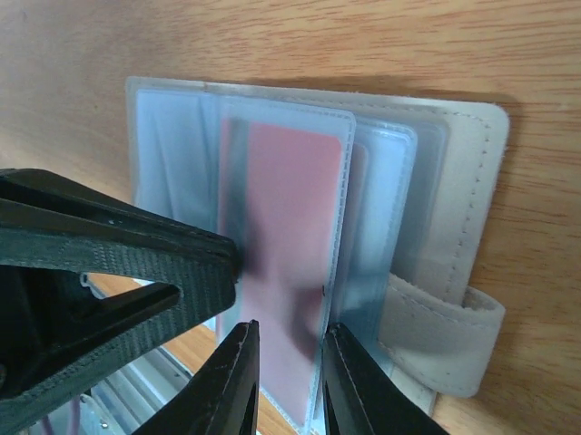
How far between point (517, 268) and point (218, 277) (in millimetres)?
73

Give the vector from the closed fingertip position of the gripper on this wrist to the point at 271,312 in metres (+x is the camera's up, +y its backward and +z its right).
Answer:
(0.003, -0.017, -0.006)

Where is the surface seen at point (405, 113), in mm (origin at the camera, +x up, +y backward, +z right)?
(24, -83, 27)

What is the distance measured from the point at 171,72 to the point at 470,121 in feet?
0.40

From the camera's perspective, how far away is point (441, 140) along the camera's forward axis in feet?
0.25

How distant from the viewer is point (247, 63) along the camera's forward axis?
4.67 inches

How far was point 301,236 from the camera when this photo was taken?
3.76 inches

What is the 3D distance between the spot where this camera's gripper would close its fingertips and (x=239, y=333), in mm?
18

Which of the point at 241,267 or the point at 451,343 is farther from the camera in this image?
the point at 241,267

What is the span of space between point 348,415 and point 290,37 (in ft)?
0.32

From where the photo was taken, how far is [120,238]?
90mm

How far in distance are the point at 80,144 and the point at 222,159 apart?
0.16 meters

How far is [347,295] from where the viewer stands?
0.304 ft

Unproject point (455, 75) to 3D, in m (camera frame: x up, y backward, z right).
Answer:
(0.031, -0.078, 0.037)

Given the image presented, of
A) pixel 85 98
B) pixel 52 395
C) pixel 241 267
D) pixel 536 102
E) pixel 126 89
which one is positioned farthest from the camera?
pixel 85 98

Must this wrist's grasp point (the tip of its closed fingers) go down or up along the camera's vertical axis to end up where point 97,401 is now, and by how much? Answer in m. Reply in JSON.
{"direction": "down", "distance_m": 0.114}

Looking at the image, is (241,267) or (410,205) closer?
(410,205)

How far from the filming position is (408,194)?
8.2cm

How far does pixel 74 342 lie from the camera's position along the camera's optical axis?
113 millimetres

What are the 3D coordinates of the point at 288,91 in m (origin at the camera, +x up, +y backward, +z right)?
(0.038, -0.109, 0.000)

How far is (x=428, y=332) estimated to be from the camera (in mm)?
81

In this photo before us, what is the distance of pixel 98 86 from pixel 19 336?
148mm

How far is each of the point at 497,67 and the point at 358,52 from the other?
34 millimetres

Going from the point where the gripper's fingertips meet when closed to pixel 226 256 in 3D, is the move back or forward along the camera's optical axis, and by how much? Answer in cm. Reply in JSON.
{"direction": "forward", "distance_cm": 2.0}

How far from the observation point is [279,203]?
3.96 inches

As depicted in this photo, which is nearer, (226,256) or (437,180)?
(437,180)

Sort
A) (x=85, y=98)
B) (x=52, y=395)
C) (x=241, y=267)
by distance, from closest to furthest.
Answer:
(x=52, y=395), (x=241, y=267), (x=85, y=98)
